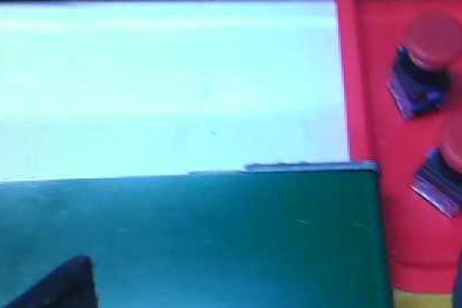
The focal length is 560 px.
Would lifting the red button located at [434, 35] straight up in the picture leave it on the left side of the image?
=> no
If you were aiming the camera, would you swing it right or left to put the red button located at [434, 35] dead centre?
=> right
